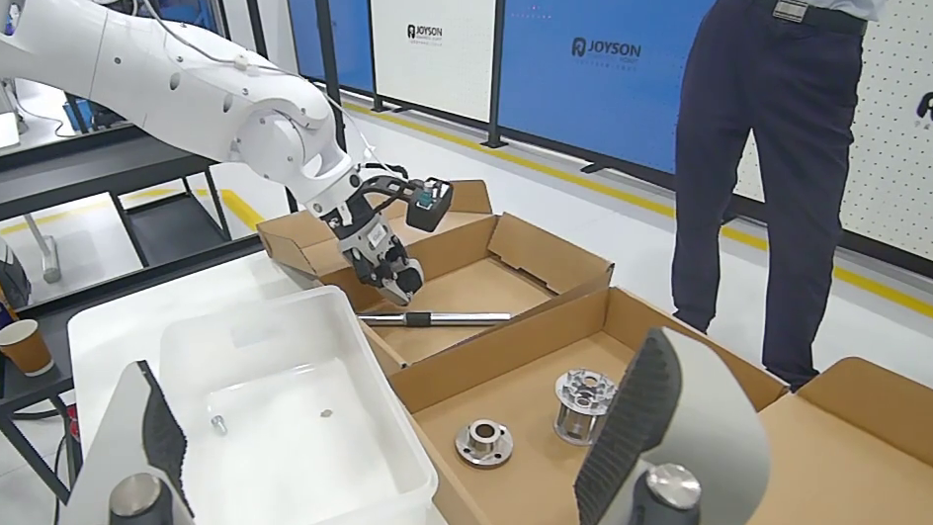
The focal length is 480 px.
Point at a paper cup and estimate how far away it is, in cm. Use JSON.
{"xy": [19, 340], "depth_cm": 87.2}
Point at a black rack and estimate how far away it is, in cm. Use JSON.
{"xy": [173, 242], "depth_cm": 172.9}
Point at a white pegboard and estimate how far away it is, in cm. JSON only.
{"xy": [928, 173], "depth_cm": 141.0}
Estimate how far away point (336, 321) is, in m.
0.537
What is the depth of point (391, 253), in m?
0.630
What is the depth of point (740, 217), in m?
1.983
